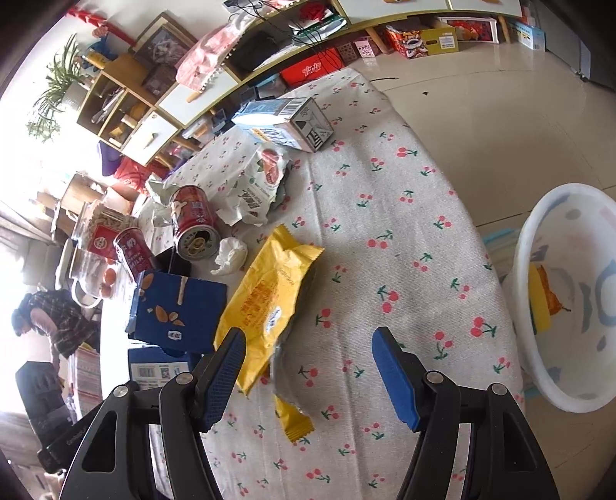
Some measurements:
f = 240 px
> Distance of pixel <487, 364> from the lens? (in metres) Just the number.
0.108
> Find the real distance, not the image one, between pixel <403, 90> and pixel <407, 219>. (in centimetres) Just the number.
77.1
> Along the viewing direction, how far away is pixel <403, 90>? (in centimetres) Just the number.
59.7
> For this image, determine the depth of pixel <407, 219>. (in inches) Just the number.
6.3
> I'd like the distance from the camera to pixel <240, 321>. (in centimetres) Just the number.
18.4
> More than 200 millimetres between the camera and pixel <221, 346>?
no
